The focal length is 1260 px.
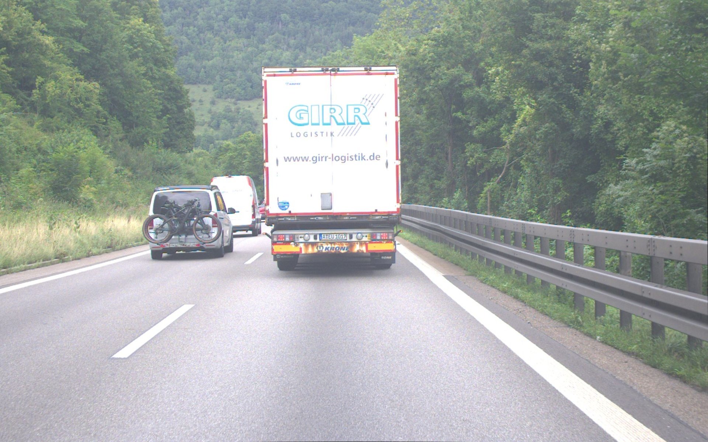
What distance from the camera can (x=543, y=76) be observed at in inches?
1764

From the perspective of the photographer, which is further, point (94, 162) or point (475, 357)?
point (94, 162)

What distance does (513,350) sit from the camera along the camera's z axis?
12.7 m

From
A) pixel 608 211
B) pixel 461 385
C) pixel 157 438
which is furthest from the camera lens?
pixel 608 211

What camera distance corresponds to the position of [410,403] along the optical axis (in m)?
9.30

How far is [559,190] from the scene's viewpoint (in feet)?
142

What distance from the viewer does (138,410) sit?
908 centimetres

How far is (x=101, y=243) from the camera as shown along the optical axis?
37.5 m

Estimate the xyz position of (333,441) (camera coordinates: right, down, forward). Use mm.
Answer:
(-111, 1384, 7803)

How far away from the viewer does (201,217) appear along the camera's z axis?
31523 mm

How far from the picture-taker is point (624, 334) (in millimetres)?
13126

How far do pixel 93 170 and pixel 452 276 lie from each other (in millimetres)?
38272

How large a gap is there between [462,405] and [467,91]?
56.1 m

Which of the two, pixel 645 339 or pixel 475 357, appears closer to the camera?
pixel 475 357

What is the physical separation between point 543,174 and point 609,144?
628 centimetres

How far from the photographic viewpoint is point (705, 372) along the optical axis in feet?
34.8

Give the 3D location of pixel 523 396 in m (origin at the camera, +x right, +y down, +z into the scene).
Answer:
(1.33, 1.39, 9.83)

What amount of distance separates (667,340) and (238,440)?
584 cm

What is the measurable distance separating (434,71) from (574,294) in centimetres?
4933

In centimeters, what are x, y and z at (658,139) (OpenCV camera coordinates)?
(799, -201, 3284)

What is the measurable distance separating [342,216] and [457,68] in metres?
38.6

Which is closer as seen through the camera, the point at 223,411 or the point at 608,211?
the point at 223,411

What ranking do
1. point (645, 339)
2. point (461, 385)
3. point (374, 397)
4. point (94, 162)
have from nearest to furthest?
point (374, 397) → point (461, 385) → point (645, 339) → point (94, 162)
